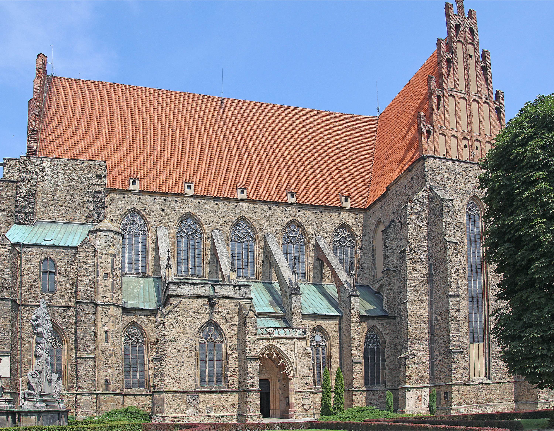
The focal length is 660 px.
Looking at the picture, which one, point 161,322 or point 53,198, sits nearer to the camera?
point 161,322

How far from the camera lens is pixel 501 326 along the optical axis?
89.4ft

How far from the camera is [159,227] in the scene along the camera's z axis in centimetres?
3797

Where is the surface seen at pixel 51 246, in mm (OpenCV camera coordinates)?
(-11253, 1541, 33000)

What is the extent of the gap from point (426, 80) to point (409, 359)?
17197mm

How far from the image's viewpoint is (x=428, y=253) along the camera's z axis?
35.8 m

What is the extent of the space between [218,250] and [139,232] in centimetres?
474

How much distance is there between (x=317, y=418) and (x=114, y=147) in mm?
19920

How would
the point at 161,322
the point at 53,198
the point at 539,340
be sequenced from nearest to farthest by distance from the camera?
the point at 539,340 → the point at 161,322 → the point at 53,198

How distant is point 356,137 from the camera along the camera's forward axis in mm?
46688

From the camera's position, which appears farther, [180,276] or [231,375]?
[180,276]

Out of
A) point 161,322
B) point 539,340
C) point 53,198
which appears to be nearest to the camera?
point 539,340

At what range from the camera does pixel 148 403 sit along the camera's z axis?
107 ft

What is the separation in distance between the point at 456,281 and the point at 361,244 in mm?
9141

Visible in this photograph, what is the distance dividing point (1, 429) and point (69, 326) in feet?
35.1

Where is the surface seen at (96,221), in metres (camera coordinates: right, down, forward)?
(-9.98, 0.34, 36.69)

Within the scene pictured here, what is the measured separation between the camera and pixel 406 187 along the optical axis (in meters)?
38.2

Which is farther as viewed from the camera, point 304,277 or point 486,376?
point 304,277

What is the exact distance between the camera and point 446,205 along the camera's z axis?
35.0 m

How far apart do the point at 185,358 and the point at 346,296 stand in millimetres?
9921

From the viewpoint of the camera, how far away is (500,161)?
2889 cm

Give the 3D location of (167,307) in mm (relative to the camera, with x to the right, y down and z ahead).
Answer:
(-5187, 4357, 31359)

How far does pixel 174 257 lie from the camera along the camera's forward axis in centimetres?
3853
